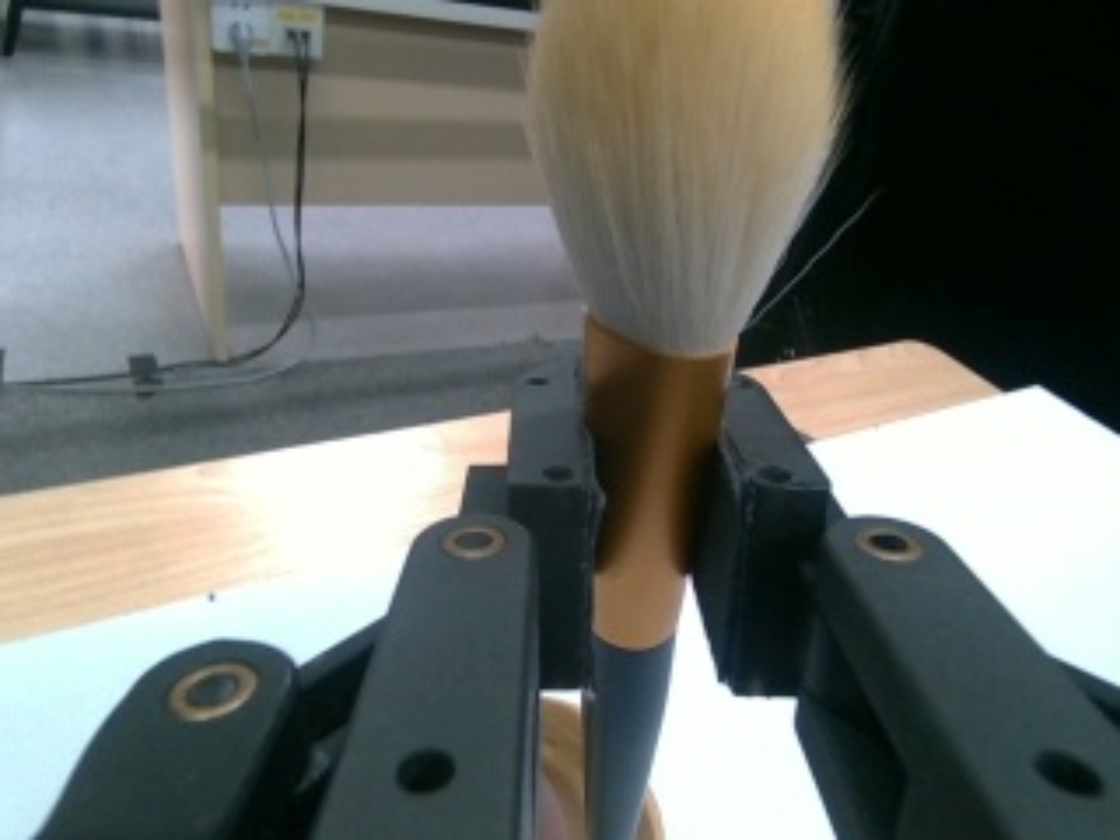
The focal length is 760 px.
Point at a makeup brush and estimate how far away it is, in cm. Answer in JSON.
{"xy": [684, 85], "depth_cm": 7.1}
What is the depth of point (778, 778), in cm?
28.1
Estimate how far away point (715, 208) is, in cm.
7.7
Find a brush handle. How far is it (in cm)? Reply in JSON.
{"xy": [624, 694], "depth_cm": 10.8}
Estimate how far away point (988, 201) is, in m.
1.17
